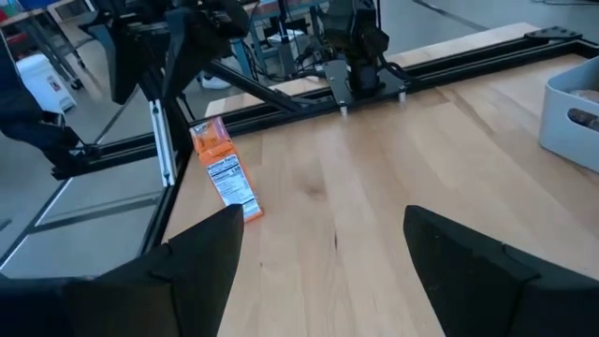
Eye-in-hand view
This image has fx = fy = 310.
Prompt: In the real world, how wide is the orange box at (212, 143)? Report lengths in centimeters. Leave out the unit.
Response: 3.9

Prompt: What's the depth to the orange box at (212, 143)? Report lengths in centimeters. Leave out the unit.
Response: 33.1

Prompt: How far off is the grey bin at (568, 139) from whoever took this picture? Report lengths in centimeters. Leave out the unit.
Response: 34.5

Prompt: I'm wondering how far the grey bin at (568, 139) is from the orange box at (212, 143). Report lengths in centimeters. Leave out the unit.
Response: 40.3

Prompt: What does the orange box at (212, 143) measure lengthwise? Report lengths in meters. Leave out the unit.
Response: 0.136

